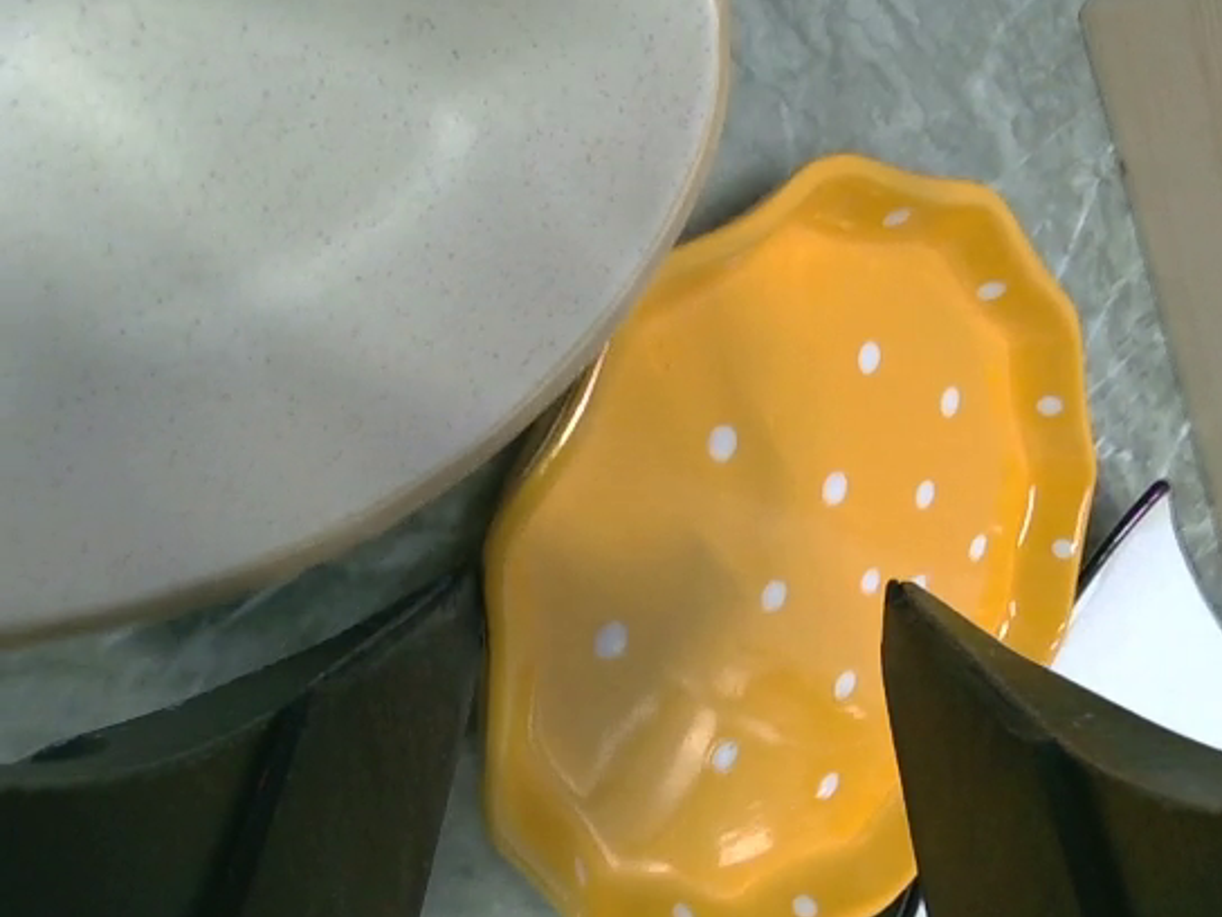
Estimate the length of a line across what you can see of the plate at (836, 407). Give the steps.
Actual span ≈ 18.3 cm
Edge pixels: (566, 915), (1009, 215)
Span in pixels = √((1009 - 566)² + (915 - 215)²) = 828 px
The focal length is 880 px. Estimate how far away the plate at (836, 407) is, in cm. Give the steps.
Distance = focal length · actual span / span in pixels = 880 · 18.3 / 828 = 19.4 cm
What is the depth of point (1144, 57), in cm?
24.4
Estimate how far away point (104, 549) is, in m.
0.104
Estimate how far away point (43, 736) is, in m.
0.129
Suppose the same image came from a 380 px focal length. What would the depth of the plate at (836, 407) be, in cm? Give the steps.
Distance = focal length · actual span / span in pixels = 380 · 18.3 / 828 = 8.4 cm
